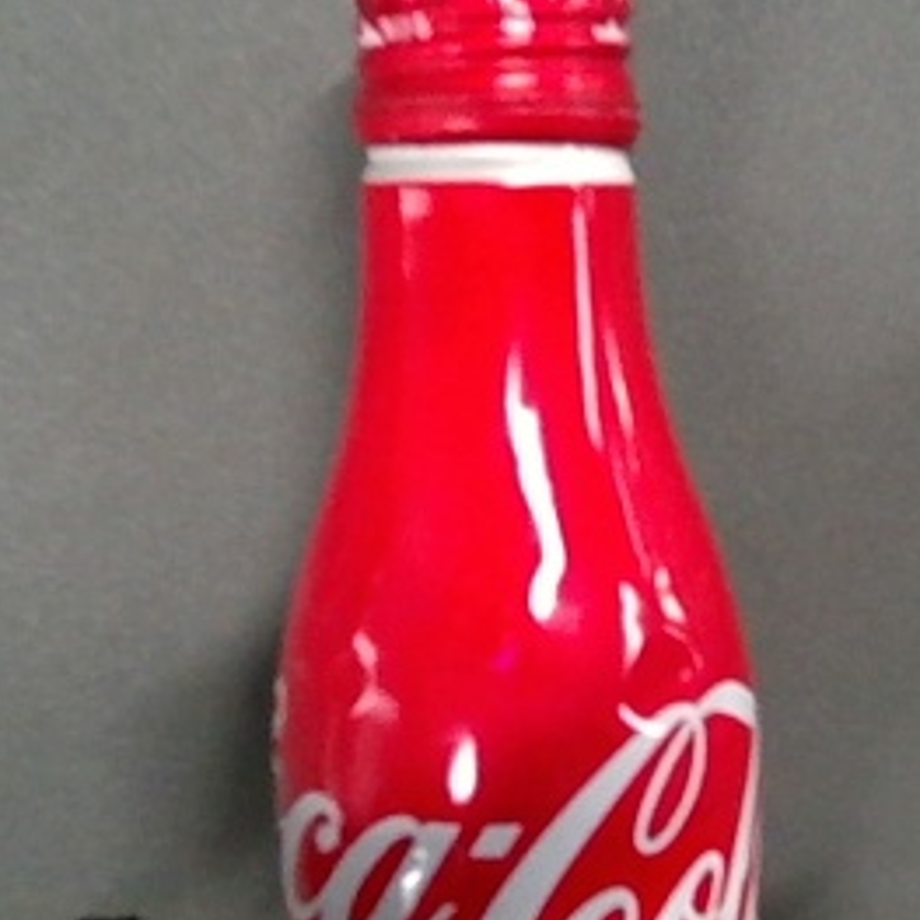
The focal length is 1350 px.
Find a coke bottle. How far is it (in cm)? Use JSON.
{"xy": [519, 795], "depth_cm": 12.0}
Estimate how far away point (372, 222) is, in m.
0.13
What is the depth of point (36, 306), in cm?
15.2
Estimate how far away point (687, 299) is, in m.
0.17
